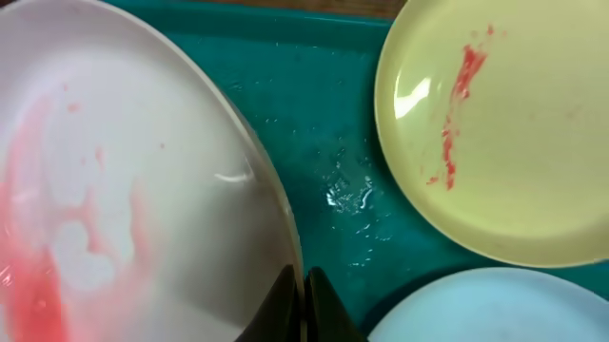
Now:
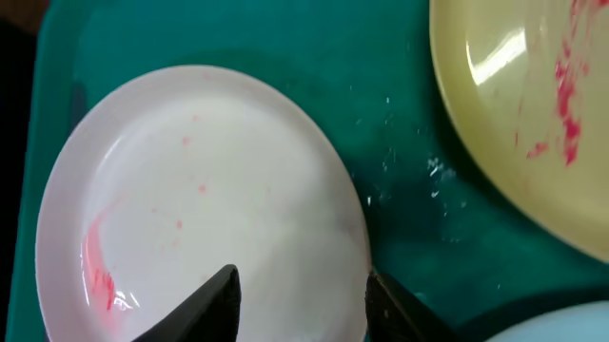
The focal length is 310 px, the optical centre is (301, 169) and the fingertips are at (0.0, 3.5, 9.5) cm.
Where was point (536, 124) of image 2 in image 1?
[431, 164]
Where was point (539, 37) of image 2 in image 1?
[434, 111]
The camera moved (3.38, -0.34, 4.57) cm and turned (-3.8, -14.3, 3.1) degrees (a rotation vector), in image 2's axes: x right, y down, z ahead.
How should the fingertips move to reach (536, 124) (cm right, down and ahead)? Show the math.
Same point in image 1: (431, 164)
Lens distortion: small
Without the rotation = (431, 164) rotated by (3.8, 14.3, -3.1) degrees = (535, 130)
Shift in y = 130 - 124 = 6 px, too small to triangulate
Depth ≈ 12.0 cm
Right of the camera = (x - centre x) × depth / focal length = (536 - 301) × 12.0 / 310 = 9.1 cm
Down from the camera = (y - centre y) × depth / focal length = (124 - 169) × 12.0 / 310 = -1.7 cm
From the fingertips = (right, down, depth) - fingertips = (9.1, -1.7, 12.0) - (0.0, 3.5, 9.5) = (9.1, -5.2, 2.5) cm
Is that point where the fingertips would close? no
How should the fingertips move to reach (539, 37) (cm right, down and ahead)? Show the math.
Same point in image 1: (434, 111)
Lens distortion: small
Without the rotation = (434, 111) rotated by (3.8, 14.3, -3.1) degrees = (538, 67)
Shift in y = 67 - 37 = 30 px
Pixels from centre = 67 - 169 = -102 px
Depth = (focal length × move down - pixels from centre × move ahead) / shift = (310 × (-0.34) - (-102) × 4.57) / 30 = (-105.4 - (-466.14)) / 30 = 360.74 / 30 = 12.0 cm
Right of the camera = (x - centre x) × depth / focal length = (539 - 301) × 12.0 / 310 = 9.2 cm
Down from the camera = (y - centre y) × depth / focal length = (37 - 169) × 12.0 / 310 = -5.1 cm
From the fingertips = (right, down, depth) - fingertips = (9.2, -5.1, 12.0) - (0.0, 3.5, 9.5) = (9.2, -8.6, 2.5) cm
Is that point where the fingertips would close? no
